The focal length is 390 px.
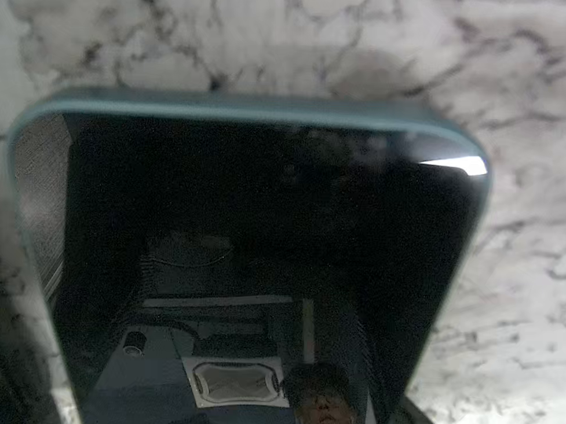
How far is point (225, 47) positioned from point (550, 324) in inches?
3.26

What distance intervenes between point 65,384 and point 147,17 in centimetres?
8.9

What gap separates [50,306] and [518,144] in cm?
8.9

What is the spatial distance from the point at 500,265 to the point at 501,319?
1.4cm

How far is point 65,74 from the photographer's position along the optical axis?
0.185ft

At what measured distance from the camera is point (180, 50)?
0.06 meters

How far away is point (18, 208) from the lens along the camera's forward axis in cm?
6.2

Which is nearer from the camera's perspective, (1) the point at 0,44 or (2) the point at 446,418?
(1) the point at 0,44

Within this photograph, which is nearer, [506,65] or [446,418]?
[506,65]

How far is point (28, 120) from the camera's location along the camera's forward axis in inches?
2.13

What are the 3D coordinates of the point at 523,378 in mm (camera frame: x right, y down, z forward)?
(52, 34, 99)

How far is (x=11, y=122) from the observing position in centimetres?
5.9

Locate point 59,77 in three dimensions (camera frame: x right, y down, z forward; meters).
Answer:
(-0.036, -0.020, 0.056)

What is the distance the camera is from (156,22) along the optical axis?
5.4cm

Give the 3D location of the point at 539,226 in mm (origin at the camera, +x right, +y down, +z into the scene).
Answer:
(44, 2, 77)

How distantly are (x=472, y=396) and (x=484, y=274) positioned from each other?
36 millimetres

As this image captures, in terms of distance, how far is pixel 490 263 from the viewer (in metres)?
0.08

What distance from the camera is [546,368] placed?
0.10m

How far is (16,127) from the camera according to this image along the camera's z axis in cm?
5.5
